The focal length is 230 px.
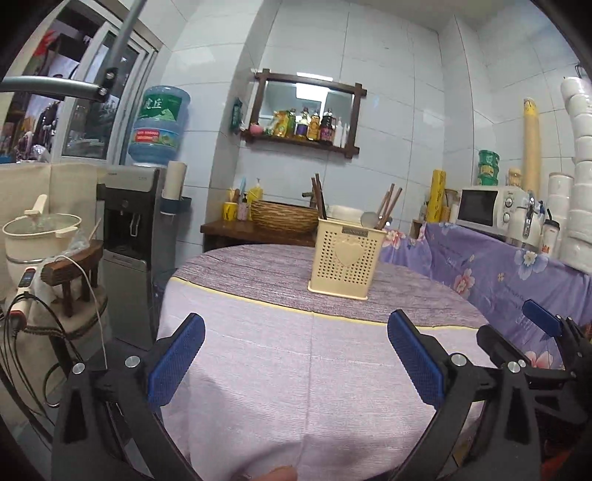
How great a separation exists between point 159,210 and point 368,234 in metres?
0.868

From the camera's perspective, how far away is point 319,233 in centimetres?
44.2

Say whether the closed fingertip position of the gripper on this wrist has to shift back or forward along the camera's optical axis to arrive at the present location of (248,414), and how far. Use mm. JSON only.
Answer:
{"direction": "forward", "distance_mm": 32}

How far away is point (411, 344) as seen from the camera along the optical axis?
0.268 ft

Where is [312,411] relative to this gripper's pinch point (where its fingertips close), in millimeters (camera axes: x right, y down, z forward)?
(15, 122, 46)

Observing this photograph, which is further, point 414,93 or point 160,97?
point 414,93

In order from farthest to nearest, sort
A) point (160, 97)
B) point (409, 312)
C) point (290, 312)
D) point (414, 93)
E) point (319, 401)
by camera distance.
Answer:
point (414, 93) → point (160, 97) → point (409, 312) → point (290, 312) → point (319, 401)

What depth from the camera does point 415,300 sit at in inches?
19.43

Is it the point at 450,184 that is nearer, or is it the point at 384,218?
the point at 384,218

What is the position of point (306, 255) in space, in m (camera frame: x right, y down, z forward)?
(0.035, 0.022, 0.766)

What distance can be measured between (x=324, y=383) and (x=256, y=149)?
56.57 inches

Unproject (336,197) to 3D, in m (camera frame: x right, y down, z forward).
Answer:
(0.262, -0.337, 1.446)

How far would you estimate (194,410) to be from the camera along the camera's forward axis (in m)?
0.152

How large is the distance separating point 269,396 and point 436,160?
178.7cm

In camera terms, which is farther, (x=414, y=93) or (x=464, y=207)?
(x=414, y=93)

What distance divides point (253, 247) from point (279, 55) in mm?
1487

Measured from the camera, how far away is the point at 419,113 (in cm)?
129.3

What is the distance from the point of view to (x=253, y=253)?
683 mm

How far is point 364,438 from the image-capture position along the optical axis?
0.143 meters

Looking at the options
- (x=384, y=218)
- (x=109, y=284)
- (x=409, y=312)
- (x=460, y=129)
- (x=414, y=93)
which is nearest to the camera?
(x=409, y=312)

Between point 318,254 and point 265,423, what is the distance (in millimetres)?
337

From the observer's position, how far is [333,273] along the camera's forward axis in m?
0.460

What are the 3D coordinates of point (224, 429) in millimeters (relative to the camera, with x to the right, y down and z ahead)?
(-61, 153, 139)

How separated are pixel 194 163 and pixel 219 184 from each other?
7.69 inches

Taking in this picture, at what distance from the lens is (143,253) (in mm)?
847

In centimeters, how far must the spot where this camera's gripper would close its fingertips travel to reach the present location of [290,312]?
25.4

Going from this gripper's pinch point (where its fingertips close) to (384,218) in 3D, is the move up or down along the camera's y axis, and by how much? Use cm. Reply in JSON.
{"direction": "up", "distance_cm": 9.9}
